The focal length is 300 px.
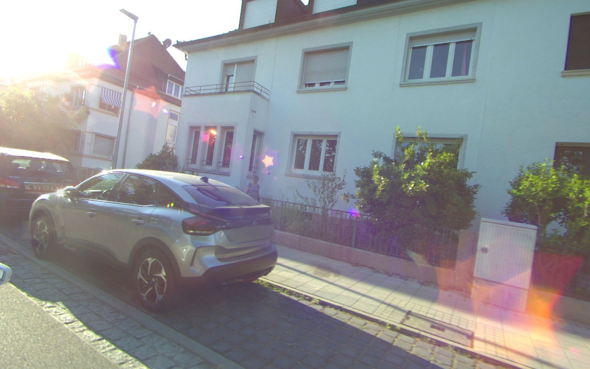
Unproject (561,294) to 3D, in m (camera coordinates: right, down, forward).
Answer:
(4.72, 1.74, 5.39)

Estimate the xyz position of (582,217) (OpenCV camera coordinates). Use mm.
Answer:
(5149, 425, 5462)

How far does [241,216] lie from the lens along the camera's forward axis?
3.62 m

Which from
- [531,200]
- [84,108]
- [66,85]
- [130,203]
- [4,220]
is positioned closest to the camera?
[130,203]

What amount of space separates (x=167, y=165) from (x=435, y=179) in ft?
28.9

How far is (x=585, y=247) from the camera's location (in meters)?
4.76

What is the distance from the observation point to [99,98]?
20.1 metres

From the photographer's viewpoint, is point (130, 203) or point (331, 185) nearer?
point (130, 203)

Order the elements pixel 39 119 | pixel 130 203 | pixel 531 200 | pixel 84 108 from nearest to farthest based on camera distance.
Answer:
pixel 130 203, pixel 531 200, pixel 39 119, pixel 84 108

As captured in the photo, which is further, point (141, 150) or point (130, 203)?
point (141, 150)

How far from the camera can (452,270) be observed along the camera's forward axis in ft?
21.1

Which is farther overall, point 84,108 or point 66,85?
point 66,85

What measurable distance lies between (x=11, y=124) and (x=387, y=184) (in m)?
21.5

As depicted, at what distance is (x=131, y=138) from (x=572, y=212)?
24.3 metres

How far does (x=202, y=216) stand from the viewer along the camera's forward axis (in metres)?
3.24

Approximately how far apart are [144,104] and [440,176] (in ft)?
75.0

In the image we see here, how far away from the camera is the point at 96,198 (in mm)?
4142

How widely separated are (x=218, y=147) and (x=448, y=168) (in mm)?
8470

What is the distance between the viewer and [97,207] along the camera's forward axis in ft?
13.1

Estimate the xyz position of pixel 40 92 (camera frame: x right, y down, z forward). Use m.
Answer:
(-18.89, -7.13, 22.38)

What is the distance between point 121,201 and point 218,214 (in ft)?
4.99

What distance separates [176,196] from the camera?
367 centimetres

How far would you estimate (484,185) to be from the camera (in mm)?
8085
